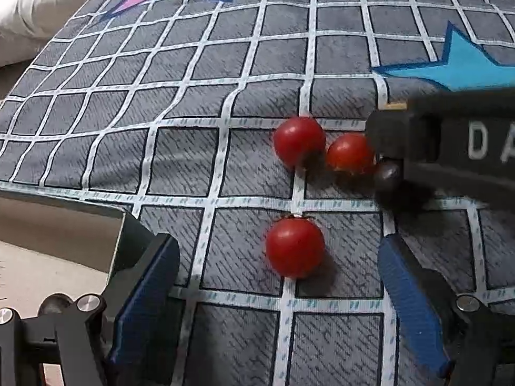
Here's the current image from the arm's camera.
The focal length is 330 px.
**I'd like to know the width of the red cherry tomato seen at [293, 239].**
2.1 cm

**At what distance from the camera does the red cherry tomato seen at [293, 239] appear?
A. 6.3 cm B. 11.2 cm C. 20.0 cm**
B

